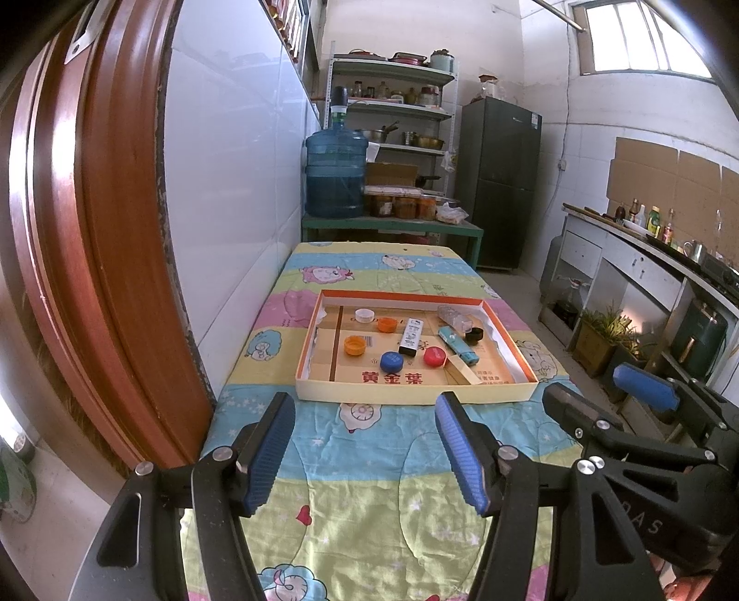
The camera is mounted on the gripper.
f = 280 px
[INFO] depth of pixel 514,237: 84 in.
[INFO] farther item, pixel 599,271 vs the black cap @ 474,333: Pixel 599,271.
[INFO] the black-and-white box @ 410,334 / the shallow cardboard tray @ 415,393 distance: 5 in.
